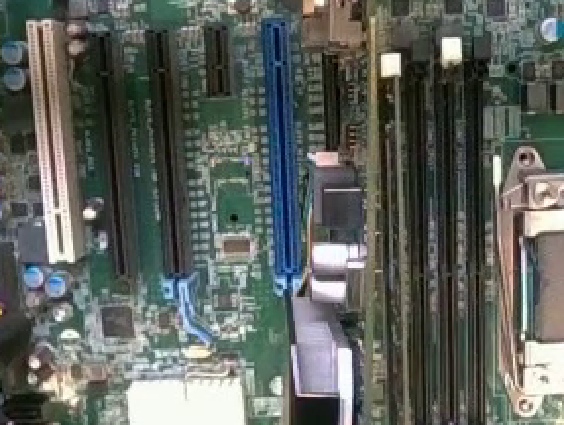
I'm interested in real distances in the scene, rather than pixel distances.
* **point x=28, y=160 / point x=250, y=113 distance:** 3 inches.
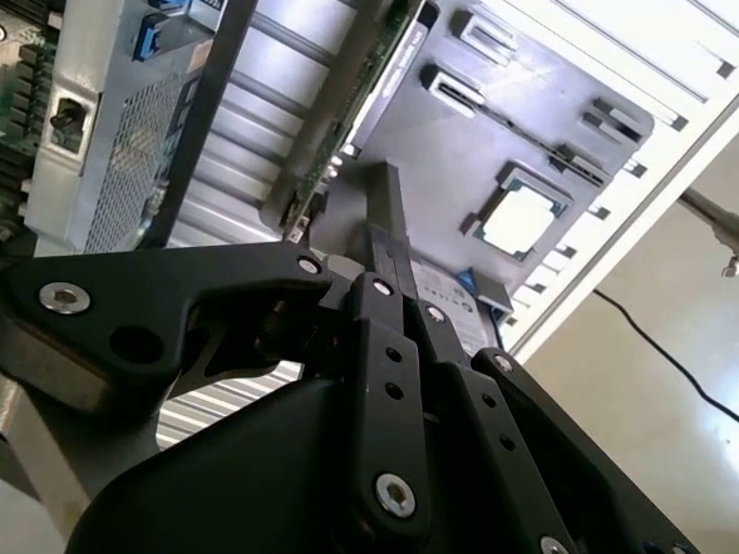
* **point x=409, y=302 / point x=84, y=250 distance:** 7 inches.
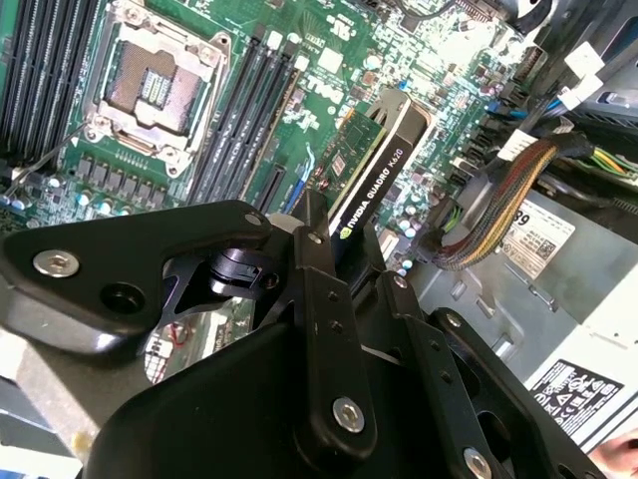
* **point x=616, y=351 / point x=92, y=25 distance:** 14 inches.
